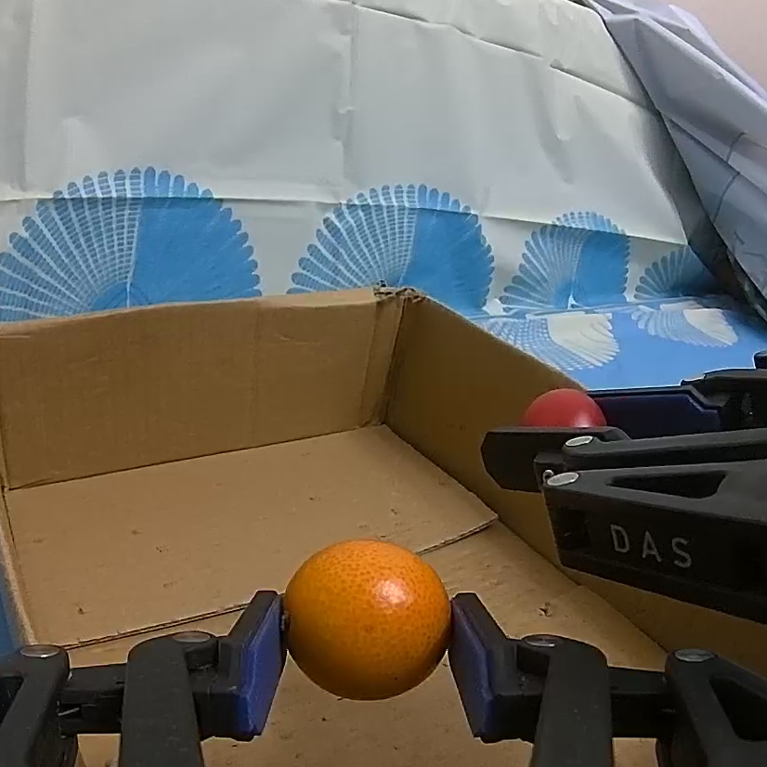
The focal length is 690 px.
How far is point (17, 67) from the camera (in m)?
0.456
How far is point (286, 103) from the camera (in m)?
0.607
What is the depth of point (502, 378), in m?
0.399
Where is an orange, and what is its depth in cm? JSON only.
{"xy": [367, 610], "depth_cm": 13.4}
